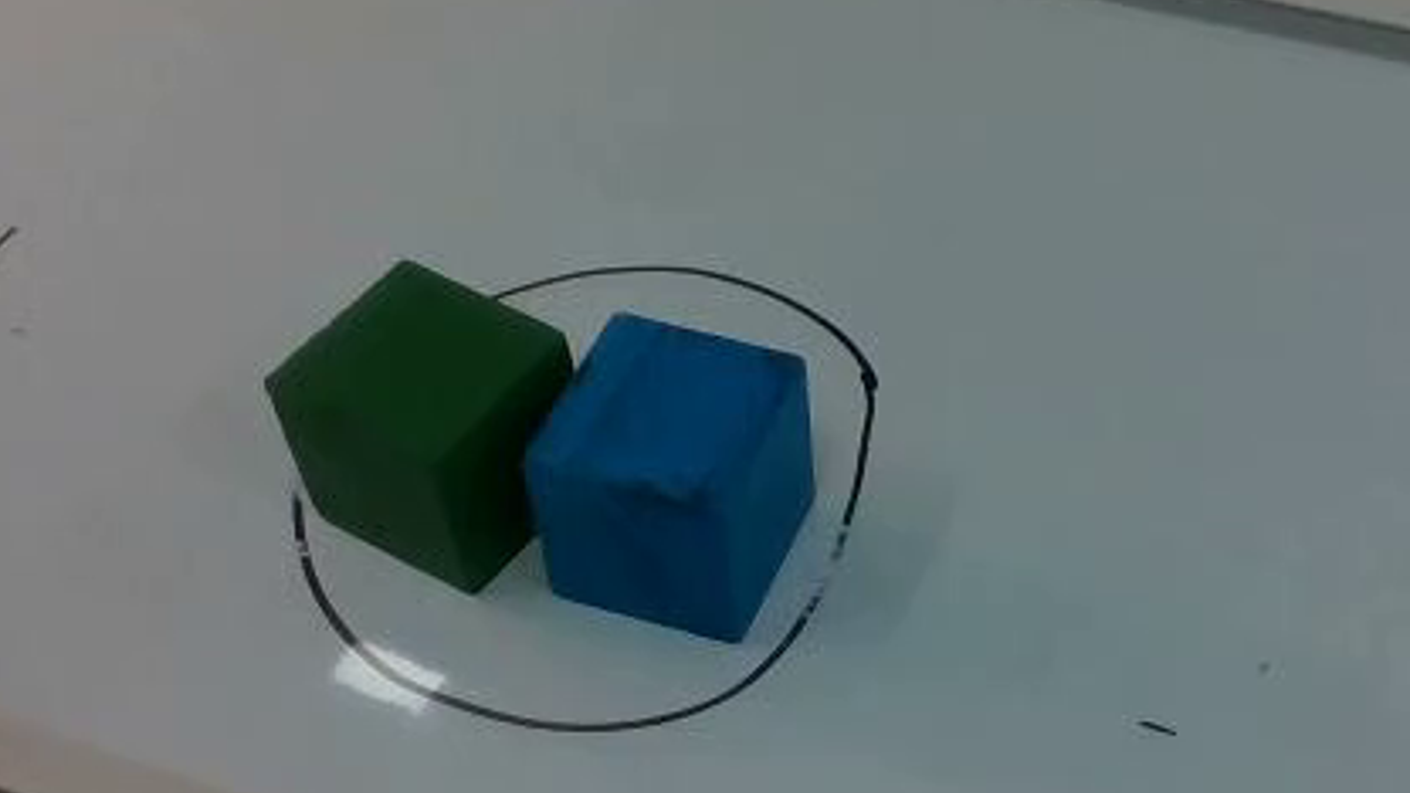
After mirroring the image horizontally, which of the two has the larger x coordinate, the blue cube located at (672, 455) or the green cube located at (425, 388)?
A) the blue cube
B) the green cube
B
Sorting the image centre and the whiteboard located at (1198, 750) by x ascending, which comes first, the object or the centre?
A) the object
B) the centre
B
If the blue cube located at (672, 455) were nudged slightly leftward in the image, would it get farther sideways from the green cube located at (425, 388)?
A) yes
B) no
B
